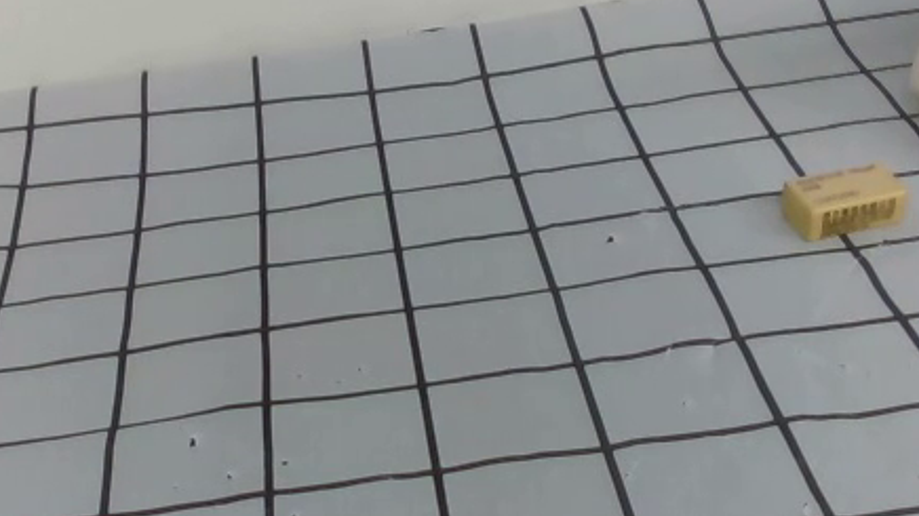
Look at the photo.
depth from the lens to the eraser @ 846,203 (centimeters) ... 42.5
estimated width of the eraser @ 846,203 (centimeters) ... 2.3
